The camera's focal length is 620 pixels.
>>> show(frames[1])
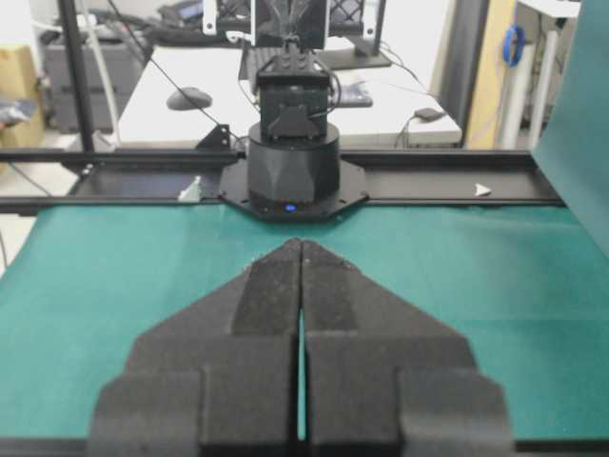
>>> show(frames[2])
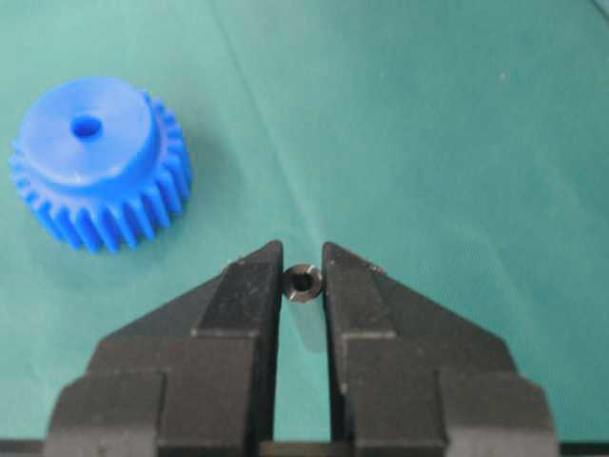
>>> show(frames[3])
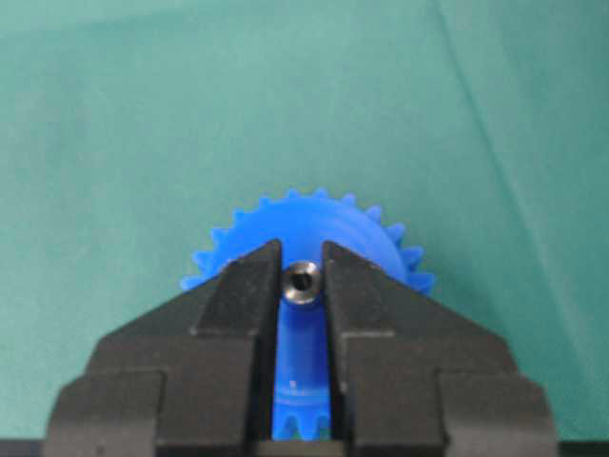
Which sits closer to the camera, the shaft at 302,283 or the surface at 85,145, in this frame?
the shaft at 302,283
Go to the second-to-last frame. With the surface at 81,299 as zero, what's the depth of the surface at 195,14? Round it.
0.1 m
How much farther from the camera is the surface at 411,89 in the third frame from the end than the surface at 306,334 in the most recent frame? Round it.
1.2 m
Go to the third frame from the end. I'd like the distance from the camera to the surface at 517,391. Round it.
0.5 m
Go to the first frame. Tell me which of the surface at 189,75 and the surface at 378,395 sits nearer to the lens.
the surface at 378,395
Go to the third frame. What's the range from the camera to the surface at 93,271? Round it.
0.2 m
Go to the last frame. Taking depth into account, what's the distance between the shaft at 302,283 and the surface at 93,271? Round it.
0.1 m
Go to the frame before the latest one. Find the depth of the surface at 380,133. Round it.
0.3 m
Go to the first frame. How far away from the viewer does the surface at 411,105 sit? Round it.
1.2 m
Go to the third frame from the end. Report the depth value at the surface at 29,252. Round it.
0.7 m
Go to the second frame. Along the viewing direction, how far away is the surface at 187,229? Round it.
0.3 m
